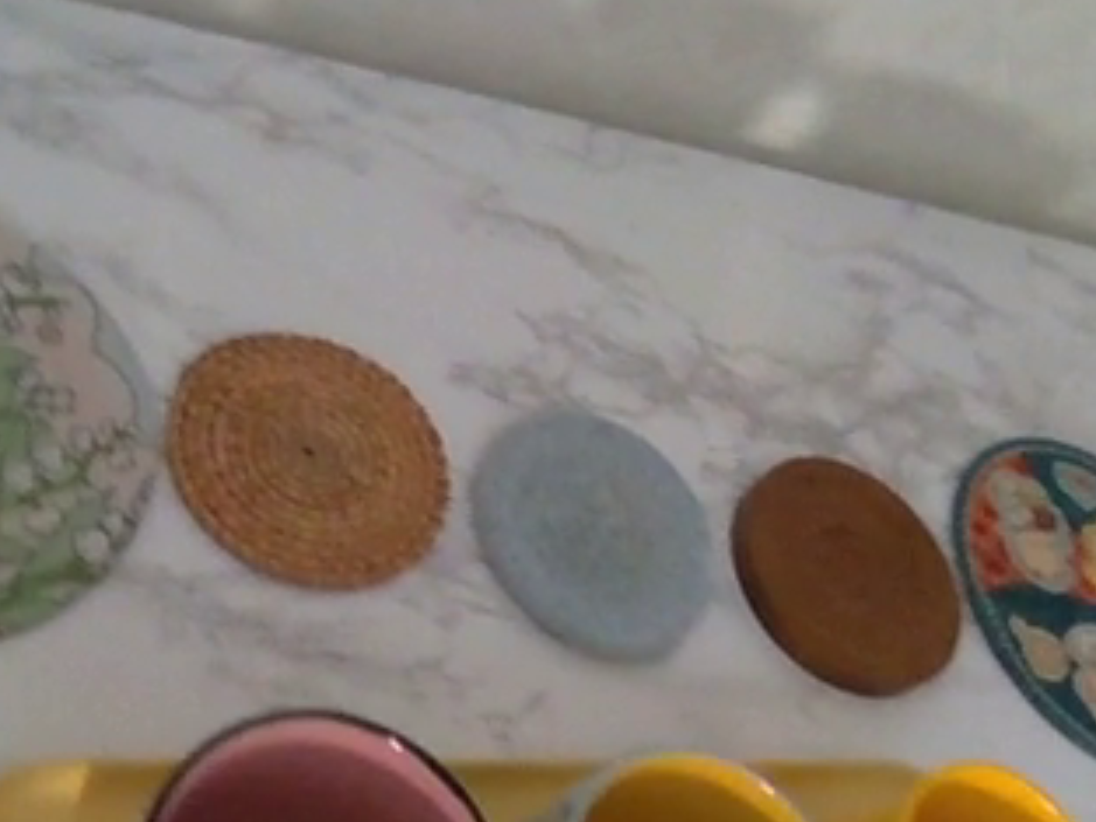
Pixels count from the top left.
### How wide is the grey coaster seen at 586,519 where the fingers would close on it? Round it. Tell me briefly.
The grey coaster seen at 586,519 is roughly 4 inches across.

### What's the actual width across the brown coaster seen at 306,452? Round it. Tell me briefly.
For the brown coaster seen at 306,452, the width is 4 inches.

